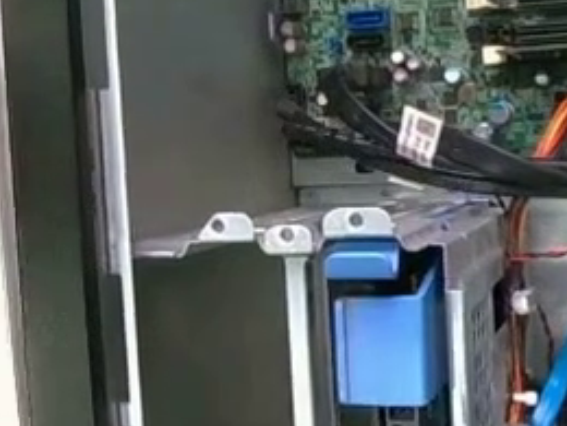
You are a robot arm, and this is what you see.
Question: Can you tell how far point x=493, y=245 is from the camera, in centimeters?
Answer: 26.5 cm

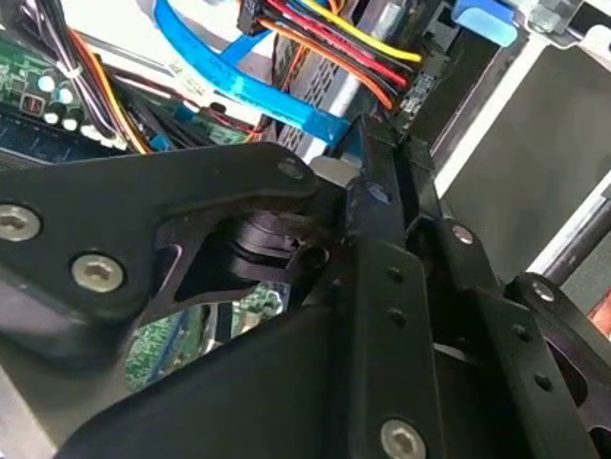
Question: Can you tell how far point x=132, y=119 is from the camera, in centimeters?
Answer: 25.4 cm

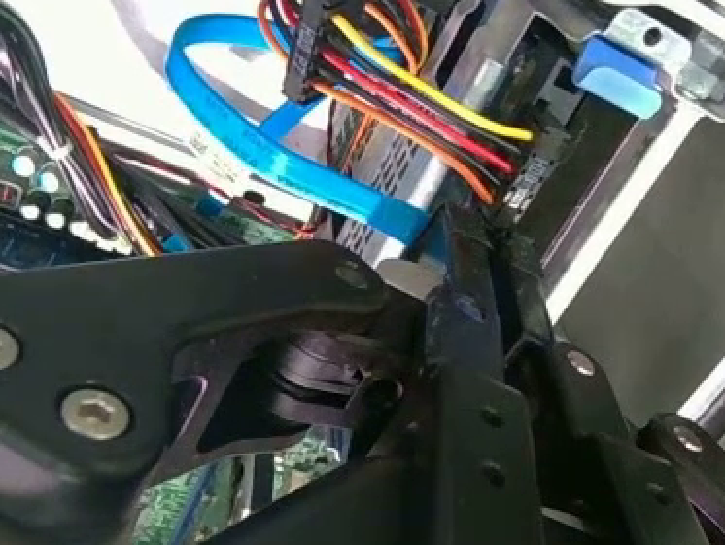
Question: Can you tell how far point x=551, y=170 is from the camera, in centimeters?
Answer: 15.1 cm

